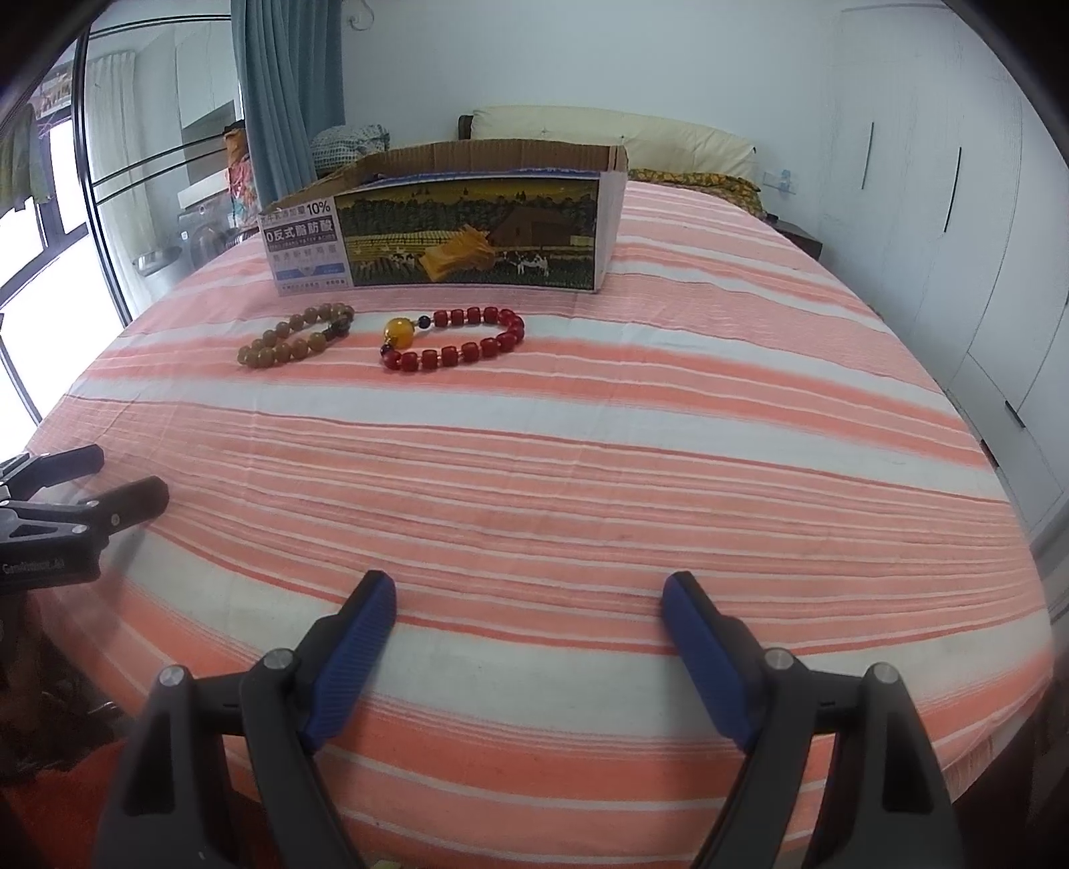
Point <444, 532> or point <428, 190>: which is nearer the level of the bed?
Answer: Point <444, 532>.
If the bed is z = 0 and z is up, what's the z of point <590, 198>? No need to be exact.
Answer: 7 cm.
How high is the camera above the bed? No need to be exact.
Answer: 11 cm.
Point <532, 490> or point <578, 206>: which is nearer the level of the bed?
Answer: Point <532, 490>.
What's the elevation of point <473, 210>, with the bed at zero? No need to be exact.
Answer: 6 cm.
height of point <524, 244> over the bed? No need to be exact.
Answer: 3 cm.
